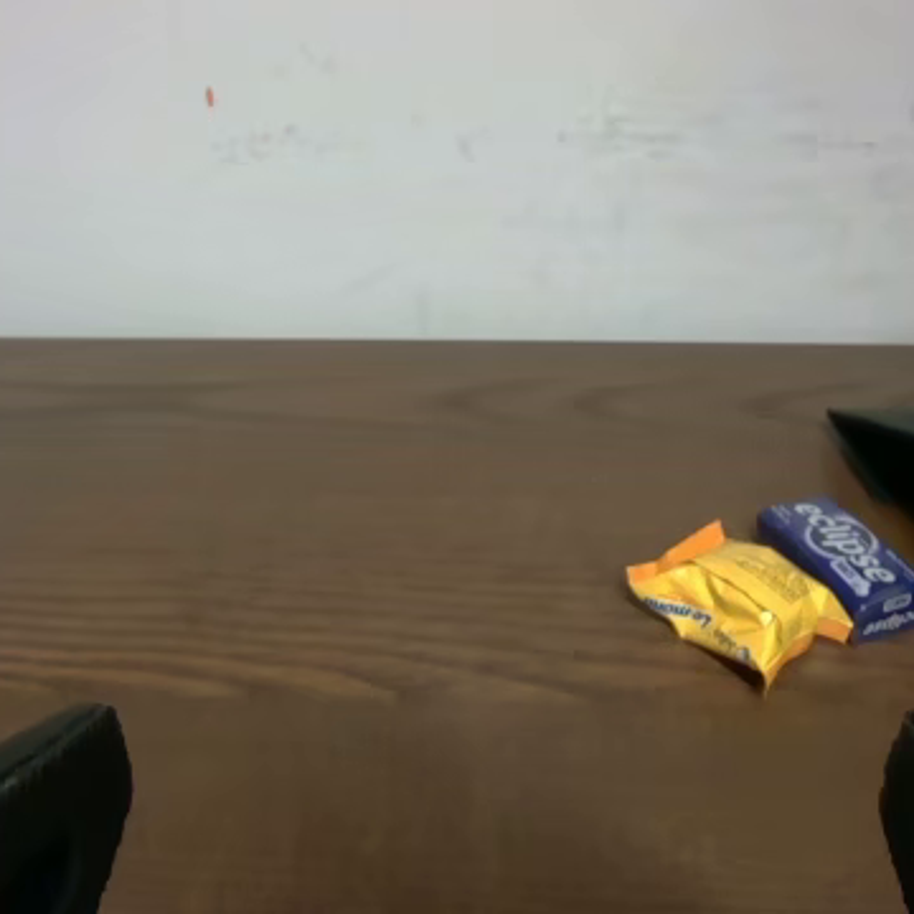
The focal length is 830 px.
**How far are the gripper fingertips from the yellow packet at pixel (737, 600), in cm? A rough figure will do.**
25 centimetres

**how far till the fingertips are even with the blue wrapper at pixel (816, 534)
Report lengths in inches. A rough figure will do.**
10 inches

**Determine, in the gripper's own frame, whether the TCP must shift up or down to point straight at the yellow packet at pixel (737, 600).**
Down

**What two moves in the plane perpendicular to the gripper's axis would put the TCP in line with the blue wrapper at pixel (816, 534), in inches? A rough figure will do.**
Right by 6 inches, then down by 5 inches

